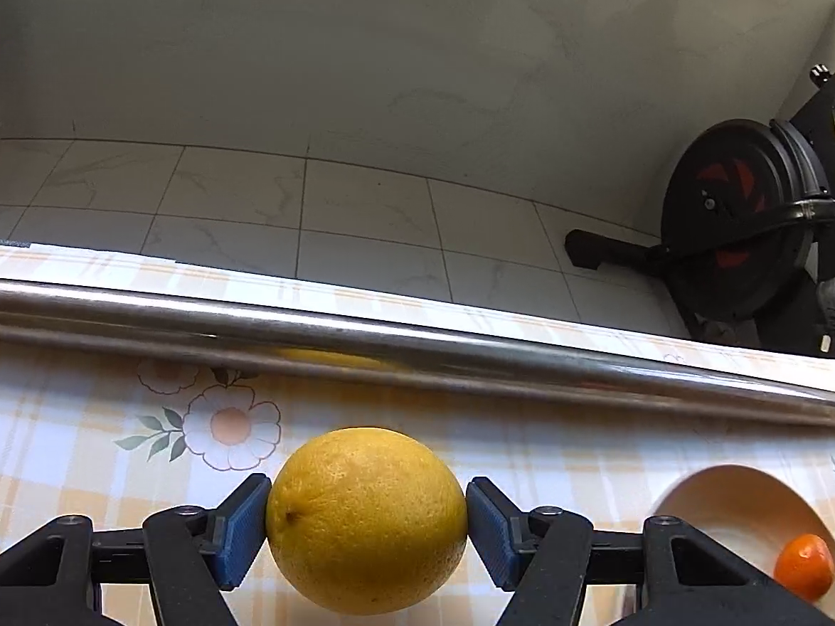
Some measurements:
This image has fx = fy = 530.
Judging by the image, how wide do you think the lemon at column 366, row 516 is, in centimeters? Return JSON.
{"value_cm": 5.0}

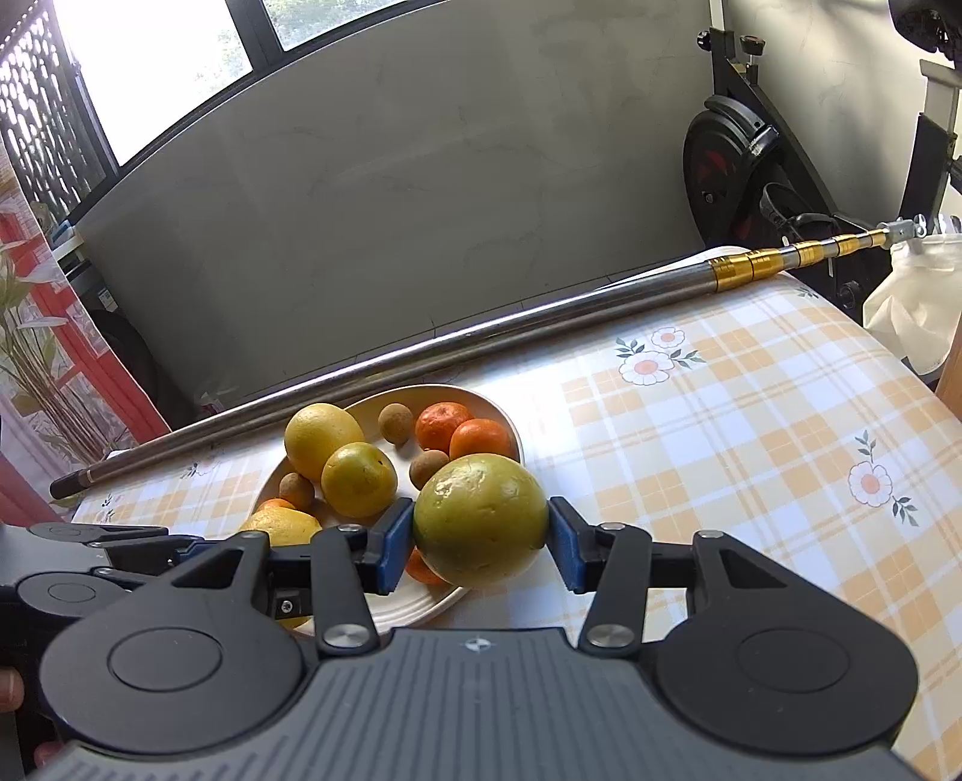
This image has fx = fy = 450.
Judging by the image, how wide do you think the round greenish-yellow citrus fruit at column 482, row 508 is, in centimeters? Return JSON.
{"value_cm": 4.0}

